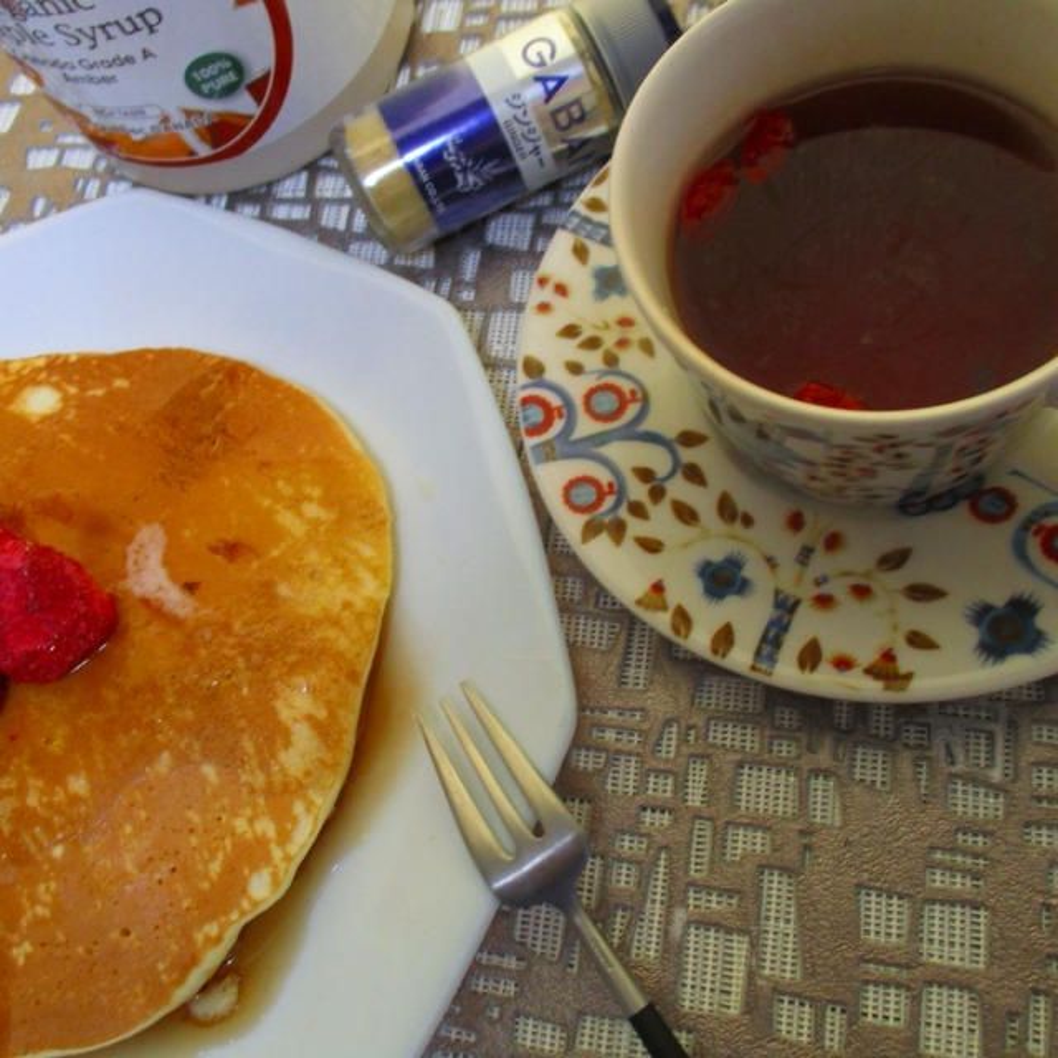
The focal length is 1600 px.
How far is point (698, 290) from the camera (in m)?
0.33
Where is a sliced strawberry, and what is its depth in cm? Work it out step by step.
Location: (710, 195)
Edges: (688, 225), (733, 162)
Apparent size = sqrt((733 - 688)**2 + (225 - 162)**2) = 77 px
Physical size ~ 1.6 cm
Distance = focal length * physical size / apparent size = 1600 * 1.6 / 77 = 33.2 cm
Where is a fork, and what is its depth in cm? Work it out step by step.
Location: (534, 850)
Edges: (442, 701), (667, 1055)
Apparent size = sqrt((667 - 442)**2 + (1055 - 701)**2) = 419 px
Physical size ~ 9.3 cm
Distance = focal length * physical size / apparent size = 1600 * 9.3 / 419 = 35.5 cm
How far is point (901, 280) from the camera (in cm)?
32.5
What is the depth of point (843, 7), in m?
0.33
